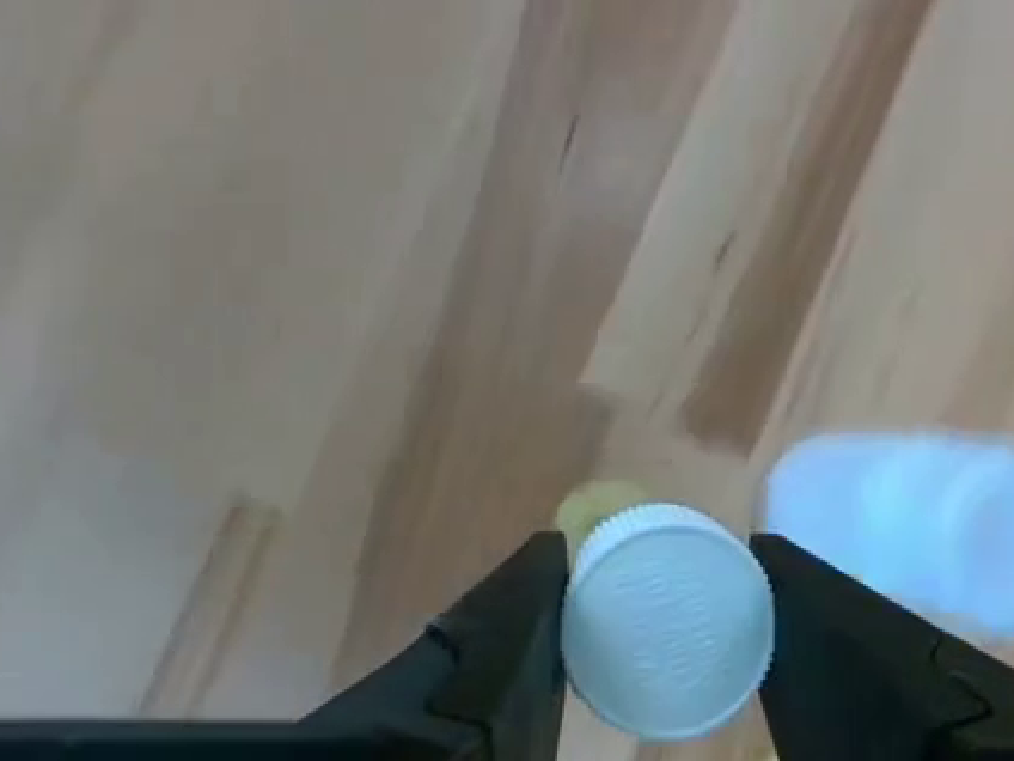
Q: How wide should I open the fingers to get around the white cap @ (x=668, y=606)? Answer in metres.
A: 0.024 metres
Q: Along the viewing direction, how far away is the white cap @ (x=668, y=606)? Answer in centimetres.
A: 8.9 centimetres
